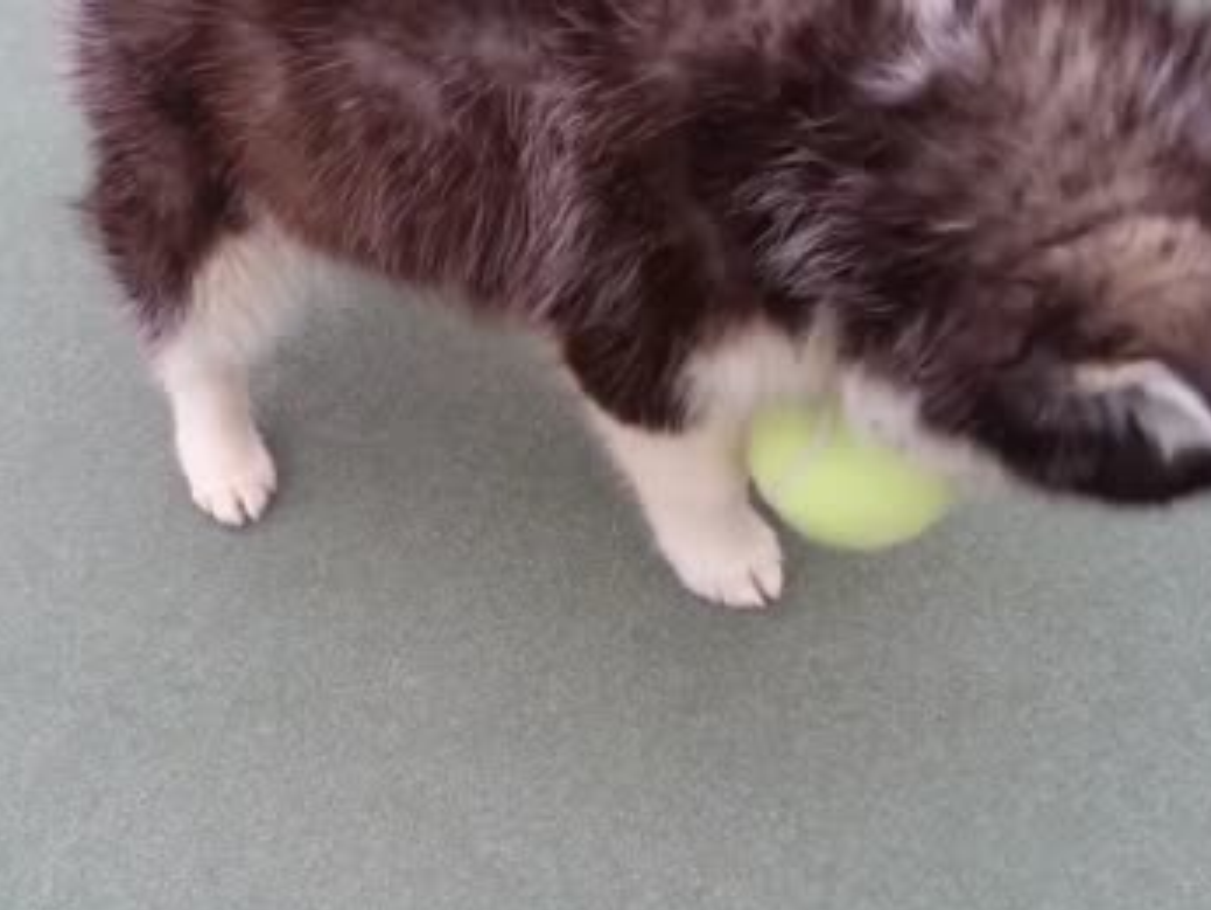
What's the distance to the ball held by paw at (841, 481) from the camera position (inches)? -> About 28.3 inches.
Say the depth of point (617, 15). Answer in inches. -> About 26.2 inches.
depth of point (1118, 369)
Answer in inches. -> About 23.0 inches.
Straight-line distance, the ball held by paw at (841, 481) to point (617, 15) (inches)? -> About 6.3 inches.
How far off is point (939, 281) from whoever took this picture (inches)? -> About 24.4 inches.
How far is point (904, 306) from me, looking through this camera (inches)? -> About 24.9 inches.
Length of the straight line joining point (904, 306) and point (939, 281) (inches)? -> About 0.6 inches.
